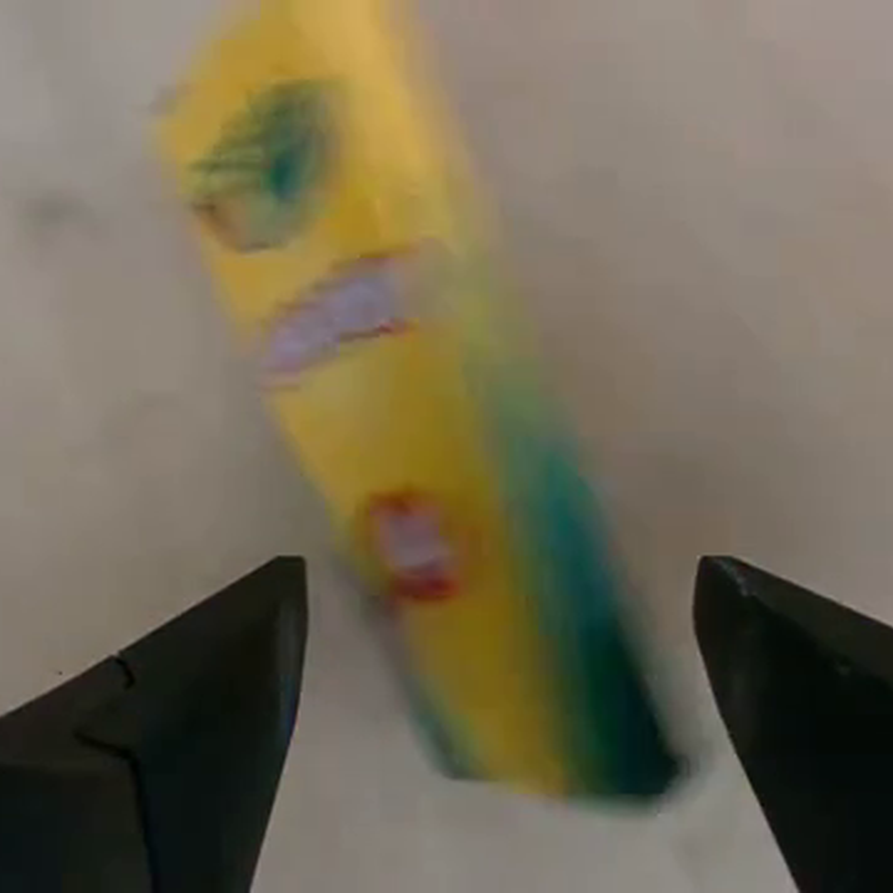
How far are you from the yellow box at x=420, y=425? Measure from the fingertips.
approx. 3.1 cm
